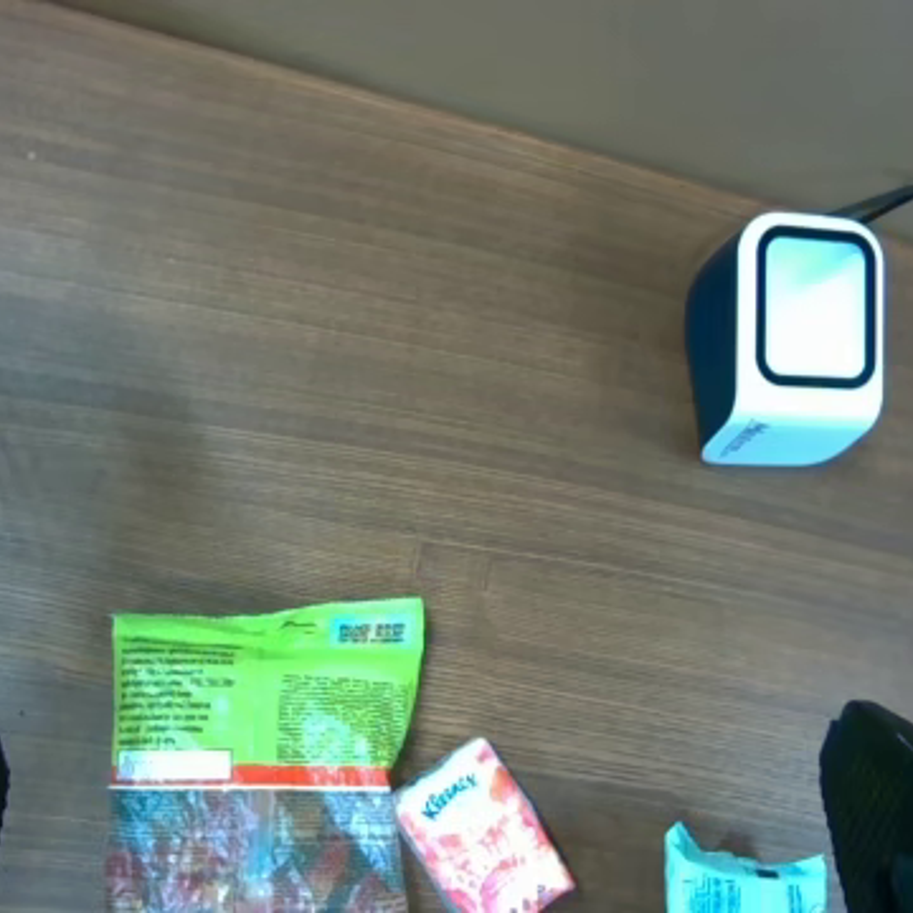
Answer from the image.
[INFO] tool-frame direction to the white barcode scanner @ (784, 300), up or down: down
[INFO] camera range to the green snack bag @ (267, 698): 362 mm
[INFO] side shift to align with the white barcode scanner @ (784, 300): right by 194 mm
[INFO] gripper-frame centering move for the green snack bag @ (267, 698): left by 64 mm, then down by 182 mm
